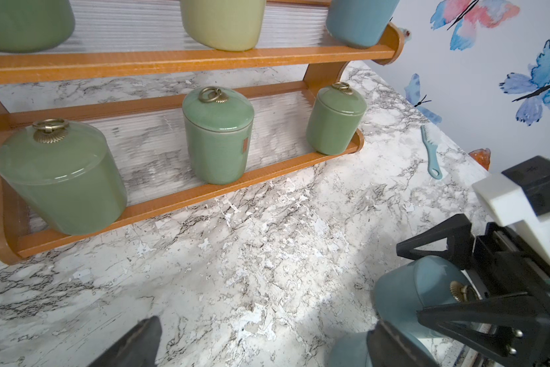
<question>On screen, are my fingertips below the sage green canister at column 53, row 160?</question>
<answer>Yes</answer>
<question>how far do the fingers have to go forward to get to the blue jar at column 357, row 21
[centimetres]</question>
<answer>Around 25 cm</answer>
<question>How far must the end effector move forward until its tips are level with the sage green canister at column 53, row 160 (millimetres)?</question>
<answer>Around 106 mm</answer>
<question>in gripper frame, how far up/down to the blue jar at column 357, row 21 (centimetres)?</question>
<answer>15 cm up</answer>
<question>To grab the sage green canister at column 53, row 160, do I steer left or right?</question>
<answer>Left</answer>
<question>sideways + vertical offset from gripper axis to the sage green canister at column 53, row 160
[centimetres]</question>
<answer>16 cm left and 4 cm up</answer>
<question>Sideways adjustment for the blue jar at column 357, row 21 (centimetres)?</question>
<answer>11 cm right</answer>
